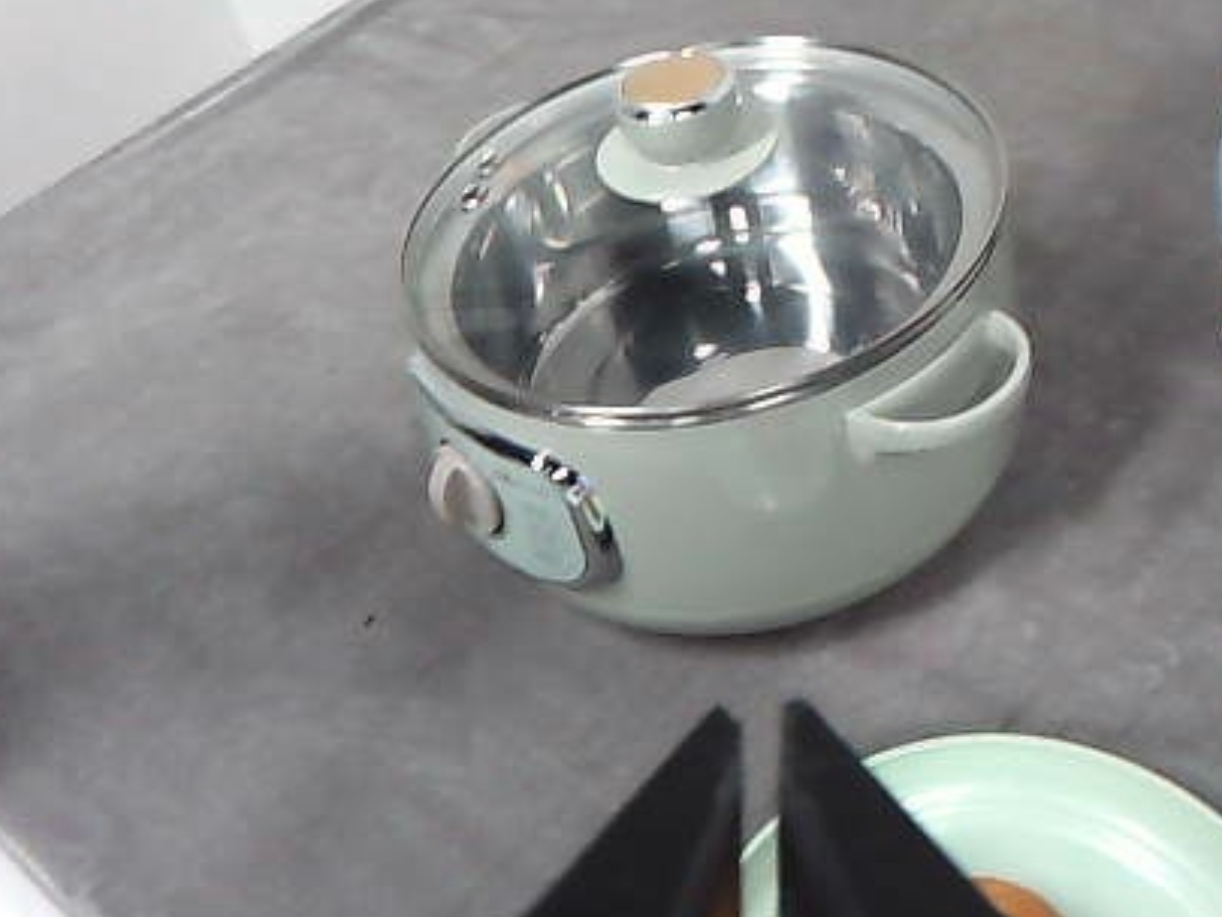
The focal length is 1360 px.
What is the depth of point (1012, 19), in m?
0.868
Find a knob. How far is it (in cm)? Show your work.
Position in the image: (466, 502)
Opposite edges: (432, 467), (496, 531)
Size in pixels = sqrt((496 - 432)^2 + (531 - 467)^2) = 91 px
True size: about 3.4 cm
Distance = focal length * true size / size in pixels = 1360 * 3.4 / 91 = 50.8 cm
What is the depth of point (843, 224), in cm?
61.2
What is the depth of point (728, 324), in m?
0.643
